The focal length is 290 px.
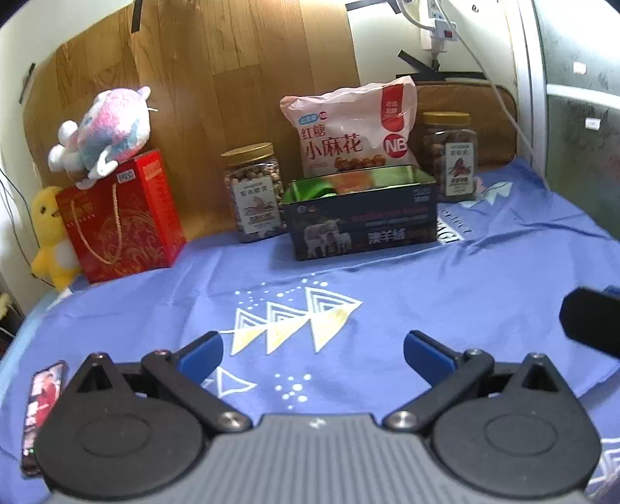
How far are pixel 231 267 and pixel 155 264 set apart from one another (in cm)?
16.9

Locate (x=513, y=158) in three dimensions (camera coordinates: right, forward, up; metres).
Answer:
(0.481, 0.553, 0.266)

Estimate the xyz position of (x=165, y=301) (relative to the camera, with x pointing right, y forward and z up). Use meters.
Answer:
(-0.207, 0.352, -0.048)

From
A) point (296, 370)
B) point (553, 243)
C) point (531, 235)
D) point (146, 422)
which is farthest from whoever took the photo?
point (531, 235)

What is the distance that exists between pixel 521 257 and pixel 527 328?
0.13 metres

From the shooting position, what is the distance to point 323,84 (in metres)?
0.46

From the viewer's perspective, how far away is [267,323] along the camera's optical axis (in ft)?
0.96

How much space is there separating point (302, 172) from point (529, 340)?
1.533 feet

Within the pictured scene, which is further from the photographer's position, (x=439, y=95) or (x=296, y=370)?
(x=439, y=95)

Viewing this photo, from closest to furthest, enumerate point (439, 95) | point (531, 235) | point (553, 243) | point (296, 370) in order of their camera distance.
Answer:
1. point (296, 370)
2. point (553, 243)
3. point (531, 235)
4. point (439, 95)

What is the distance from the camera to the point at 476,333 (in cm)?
22.9

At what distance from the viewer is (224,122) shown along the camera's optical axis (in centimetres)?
46.9

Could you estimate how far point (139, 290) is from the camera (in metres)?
0.39

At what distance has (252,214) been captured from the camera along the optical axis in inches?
18.31

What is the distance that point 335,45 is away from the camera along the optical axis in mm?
418

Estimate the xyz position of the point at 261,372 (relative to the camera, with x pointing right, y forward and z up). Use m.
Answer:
(-0.049, 0.237, -0.092)

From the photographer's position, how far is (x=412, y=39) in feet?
1.37

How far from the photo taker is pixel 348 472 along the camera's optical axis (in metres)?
0.04

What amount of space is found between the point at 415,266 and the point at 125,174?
446mm

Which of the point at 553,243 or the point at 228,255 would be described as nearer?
the point at 553,243

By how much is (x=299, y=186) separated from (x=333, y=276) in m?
0.20

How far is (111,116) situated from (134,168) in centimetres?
9.8
